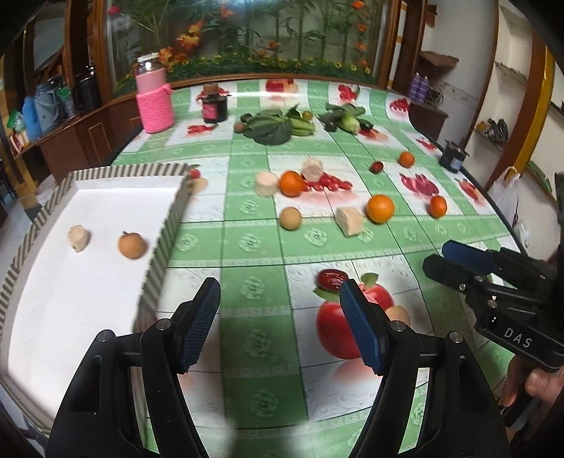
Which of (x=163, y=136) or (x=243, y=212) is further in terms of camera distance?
(x=163, y=136)

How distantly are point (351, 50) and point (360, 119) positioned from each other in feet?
3.70

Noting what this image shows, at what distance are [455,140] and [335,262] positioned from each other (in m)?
1.81

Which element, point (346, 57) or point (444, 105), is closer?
point (346, 57)

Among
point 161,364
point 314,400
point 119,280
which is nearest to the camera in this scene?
point 161,364

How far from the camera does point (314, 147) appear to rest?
36.2 cm

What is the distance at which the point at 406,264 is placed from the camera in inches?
8.17

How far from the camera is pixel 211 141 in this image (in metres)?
0.36

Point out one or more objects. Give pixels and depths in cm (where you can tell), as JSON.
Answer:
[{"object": "dark red fruit", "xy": [331, 277], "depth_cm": 17.6}, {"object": "beige chunk", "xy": [78, 238]}, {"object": "dark jar", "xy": [214, 107], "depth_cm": 39.8}, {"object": "pink knitted jar", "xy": [155, 102], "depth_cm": 34.5}, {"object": "brown round fruit", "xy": [131, 245], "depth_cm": 17.6}]

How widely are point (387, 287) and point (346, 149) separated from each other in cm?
27.6

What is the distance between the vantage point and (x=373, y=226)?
24.5cm

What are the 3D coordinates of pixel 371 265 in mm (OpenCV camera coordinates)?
(94, 35, 206)

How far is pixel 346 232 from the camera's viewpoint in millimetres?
224

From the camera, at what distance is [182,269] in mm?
189

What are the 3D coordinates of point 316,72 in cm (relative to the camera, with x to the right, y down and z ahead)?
(22.7, -98.6, 107.7)

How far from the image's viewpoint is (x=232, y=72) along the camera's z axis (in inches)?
39.53

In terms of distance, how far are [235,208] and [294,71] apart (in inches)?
48.58

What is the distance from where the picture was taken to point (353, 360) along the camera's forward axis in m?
0.14
